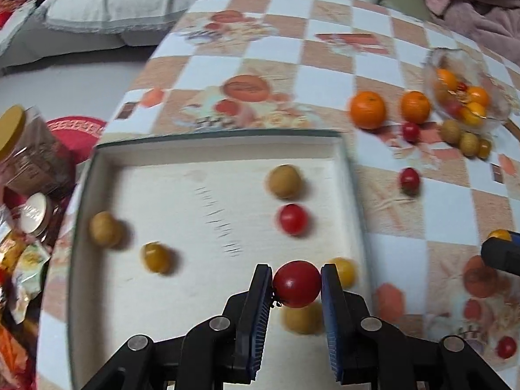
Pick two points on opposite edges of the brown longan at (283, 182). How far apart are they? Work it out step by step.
Physical span: about 2.9 cm
Endpoints: (265, 182), (304, 182)
Span in pixels = 304 - 265 = 39 px
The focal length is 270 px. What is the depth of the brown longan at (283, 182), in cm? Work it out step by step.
Distance = focal length * physical span / span in pixels = 270 * 2.9 / 39 = 20.1 cm
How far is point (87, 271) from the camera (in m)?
0.16
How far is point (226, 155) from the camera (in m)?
0.22
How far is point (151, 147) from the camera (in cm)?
19.6
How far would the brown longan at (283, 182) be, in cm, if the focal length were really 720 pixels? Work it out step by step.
Distance = focal length * physical span / span in pixels = 720 * 2.9 / 39 = 53.5 cm
